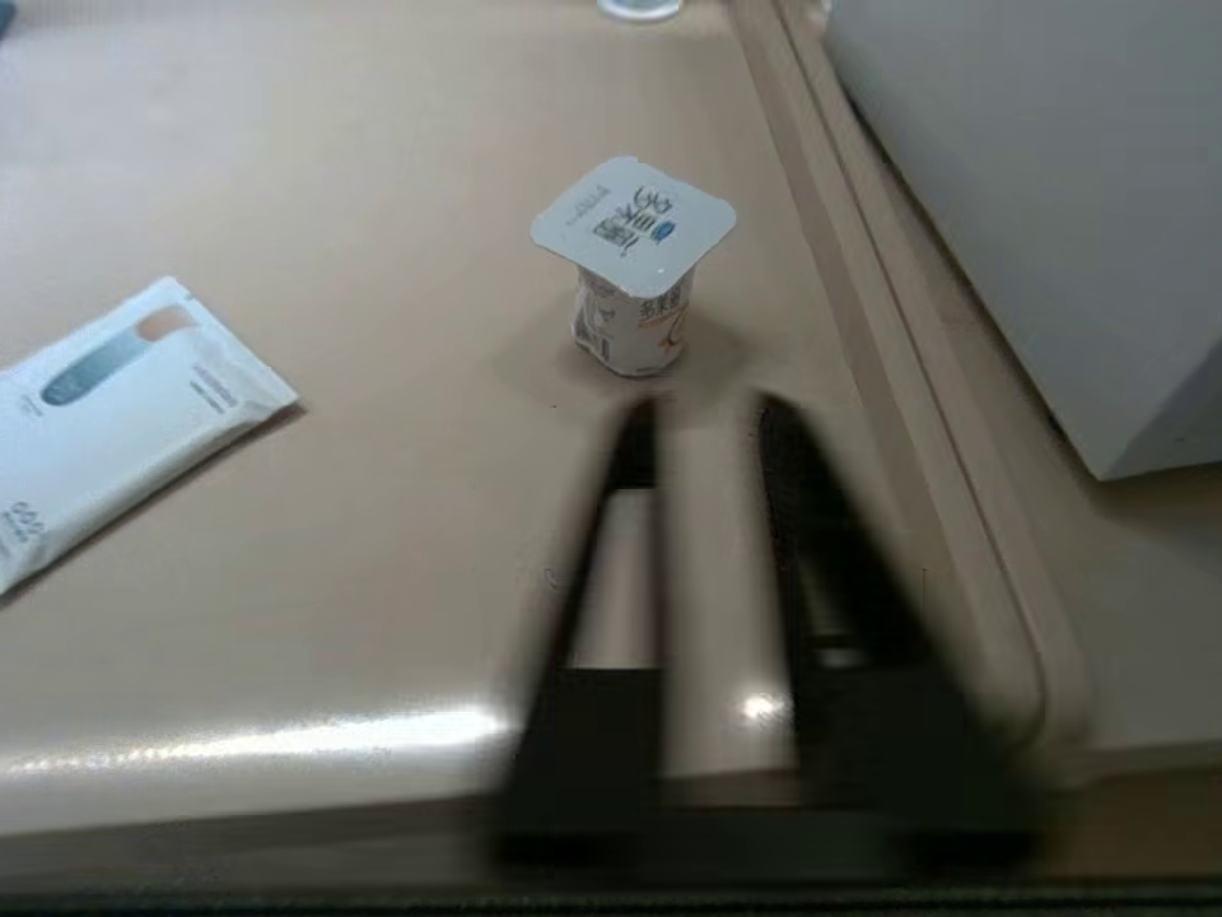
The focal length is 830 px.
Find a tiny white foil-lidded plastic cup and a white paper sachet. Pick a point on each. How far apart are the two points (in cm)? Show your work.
Tiny white foil-lidded plastic cup: at (634, 224), depth ≈ 31.2 cm
White paper sachet: at (23, 466), depth ≈ 30.1 cm
Difference in the image plane ≈ 24.0 cm
Depth difference = 31.2 - 30.1 = 1.1 cm
Total distance = sqrt(difference in the image plane^2 + depth difference^2) = sqrt(24.0^2 + 1.1^2) = 24.0 cm
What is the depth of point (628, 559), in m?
0.283
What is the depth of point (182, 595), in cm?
28.0
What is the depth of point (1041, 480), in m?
0.322
